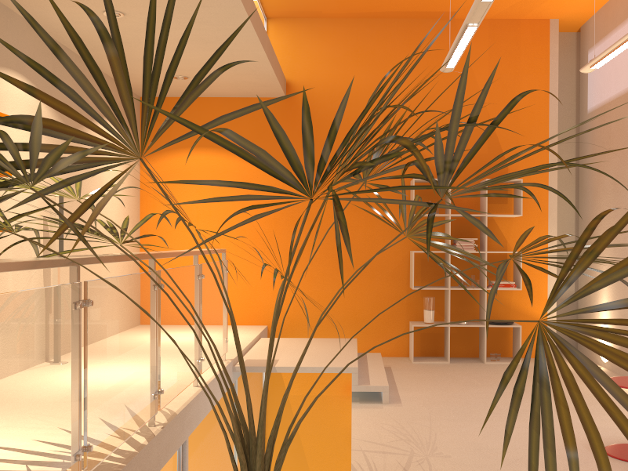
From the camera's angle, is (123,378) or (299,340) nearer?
(123,378)

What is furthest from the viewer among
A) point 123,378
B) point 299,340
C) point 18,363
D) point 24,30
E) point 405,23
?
point 405,23

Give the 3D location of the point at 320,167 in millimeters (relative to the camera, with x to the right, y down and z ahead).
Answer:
(17, -179, 1832)

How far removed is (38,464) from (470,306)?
617 cm

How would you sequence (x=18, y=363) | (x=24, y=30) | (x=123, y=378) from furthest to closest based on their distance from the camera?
(x=24, y=30)
(x=123, y=378)
(x=18, y=363)

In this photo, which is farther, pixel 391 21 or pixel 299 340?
pixel 391 21

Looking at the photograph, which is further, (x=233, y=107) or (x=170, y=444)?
(x=233, y=107)

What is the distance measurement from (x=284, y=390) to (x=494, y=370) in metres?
2.40

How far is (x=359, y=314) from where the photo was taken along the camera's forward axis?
7.89 meters

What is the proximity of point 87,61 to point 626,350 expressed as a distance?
20.2 feet

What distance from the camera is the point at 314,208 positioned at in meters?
7.93

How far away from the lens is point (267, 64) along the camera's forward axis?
6496 millimetres

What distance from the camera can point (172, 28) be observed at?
5.45 metres

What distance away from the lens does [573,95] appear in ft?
27.1

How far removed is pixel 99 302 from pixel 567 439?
1899 millimetres

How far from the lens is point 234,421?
2540 mm

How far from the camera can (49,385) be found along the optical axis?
234 cm

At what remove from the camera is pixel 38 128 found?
5.75 ft

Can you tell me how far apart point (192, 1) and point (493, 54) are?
13.7ft

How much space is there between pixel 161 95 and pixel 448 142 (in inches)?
33.7

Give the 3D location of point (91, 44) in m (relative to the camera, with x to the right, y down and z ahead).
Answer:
(-1.85, -1.59, 5.93)

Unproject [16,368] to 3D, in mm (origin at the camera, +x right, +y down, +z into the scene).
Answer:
(-887, 398, 2113)

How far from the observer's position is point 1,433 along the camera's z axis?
2025 mm
